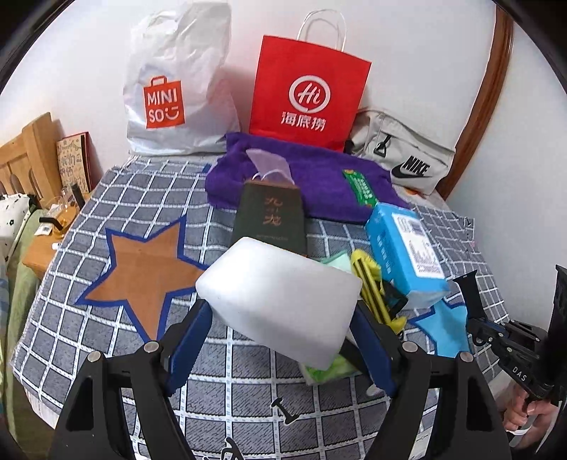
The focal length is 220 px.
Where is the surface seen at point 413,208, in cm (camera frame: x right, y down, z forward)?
(31.8, -9.0, 44.8)

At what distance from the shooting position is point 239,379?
0.177m

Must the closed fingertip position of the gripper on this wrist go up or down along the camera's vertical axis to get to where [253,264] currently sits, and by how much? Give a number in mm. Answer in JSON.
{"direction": "up", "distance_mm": 25}

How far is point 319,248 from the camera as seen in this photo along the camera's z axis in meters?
0.306

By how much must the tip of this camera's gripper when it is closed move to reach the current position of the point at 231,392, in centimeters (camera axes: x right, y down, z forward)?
(-4.5, 10.2, 3.6)

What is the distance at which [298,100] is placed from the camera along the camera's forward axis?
0.379 meters

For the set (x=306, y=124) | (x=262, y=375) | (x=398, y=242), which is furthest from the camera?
(x=306, y=124)

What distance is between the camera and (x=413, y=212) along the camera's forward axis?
12.68 inches

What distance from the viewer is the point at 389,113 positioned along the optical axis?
15.92 inches

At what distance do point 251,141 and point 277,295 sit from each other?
0.409 meters

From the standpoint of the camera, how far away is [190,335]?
0.083m

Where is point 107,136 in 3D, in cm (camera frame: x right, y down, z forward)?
(-54.6, -34.7, 46.2)

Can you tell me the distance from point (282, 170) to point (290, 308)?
1.142ft

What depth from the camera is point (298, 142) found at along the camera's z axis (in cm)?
45.6

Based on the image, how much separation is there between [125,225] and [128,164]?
18.8 cm

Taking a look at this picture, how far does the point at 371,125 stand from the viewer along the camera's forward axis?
0.436m

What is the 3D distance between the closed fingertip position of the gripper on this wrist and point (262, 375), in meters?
0.105

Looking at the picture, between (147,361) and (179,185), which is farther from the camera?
(179,185)

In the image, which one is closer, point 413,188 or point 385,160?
point 385,160

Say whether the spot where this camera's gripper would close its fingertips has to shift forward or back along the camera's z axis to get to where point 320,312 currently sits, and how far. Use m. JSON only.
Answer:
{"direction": "back", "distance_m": 0.030}

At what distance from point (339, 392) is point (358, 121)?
0.571m

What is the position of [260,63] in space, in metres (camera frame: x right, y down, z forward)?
(-0.038, -0.360, 0.316)

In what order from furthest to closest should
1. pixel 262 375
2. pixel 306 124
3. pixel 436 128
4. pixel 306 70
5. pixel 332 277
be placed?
pixel 436 128 > pixel 306 124 > pixel 306 70 > pixel 262 375 > pixel 332 277

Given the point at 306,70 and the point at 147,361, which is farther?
the point at 306,70

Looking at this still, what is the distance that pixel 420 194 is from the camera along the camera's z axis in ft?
1.742

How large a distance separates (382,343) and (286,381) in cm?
14.8

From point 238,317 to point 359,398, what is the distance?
0.597 ft
